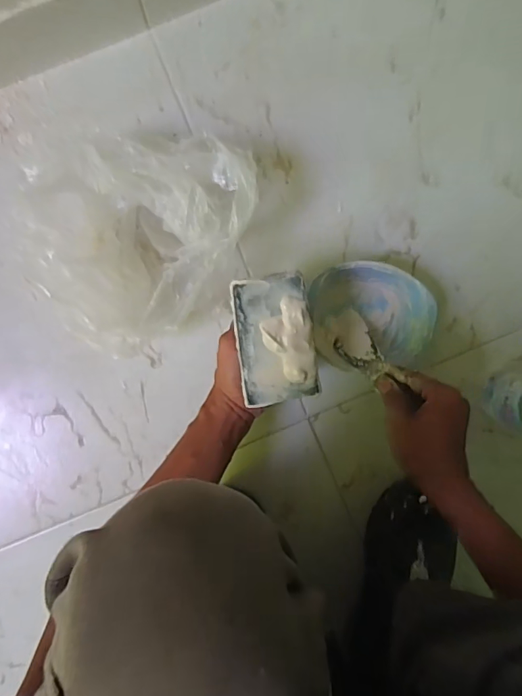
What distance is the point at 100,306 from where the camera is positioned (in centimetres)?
47.5

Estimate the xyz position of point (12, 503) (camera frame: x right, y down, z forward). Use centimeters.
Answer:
(-29.9, 18.7, 56.8)

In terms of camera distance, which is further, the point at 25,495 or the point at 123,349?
the point at 25,495

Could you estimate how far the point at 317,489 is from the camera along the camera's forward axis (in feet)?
1.93

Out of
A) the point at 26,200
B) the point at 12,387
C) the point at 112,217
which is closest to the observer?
the point at 26,200

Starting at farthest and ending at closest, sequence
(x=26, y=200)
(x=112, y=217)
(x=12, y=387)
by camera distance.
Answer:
(x=12, y=387)
(x=112, y=217)
(x=26, y=200)

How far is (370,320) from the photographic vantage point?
0.57 metres

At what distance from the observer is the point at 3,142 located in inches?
20.93

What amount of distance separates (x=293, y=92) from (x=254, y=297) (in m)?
0.28

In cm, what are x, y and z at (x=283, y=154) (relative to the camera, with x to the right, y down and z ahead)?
(2.7, -22.6, 55.4)

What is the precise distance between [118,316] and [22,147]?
0.773 ft

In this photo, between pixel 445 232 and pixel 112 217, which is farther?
pixel 445 232

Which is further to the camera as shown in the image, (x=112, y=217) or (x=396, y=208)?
(x=396, y=208)

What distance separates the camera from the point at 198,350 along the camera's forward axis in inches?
22.20

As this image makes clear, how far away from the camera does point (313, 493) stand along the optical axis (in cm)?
58.9

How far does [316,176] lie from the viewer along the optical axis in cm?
55.9

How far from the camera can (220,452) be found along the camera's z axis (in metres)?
0.48

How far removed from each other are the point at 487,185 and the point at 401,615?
486mm

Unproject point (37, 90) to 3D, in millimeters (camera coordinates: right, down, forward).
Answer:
(-251, -289, 530)

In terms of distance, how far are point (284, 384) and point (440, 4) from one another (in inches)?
18.84

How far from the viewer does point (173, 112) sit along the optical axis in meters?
0.54

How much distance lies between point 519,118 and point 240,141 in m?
0.33

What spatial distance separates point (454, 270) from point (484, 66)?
0.24 m
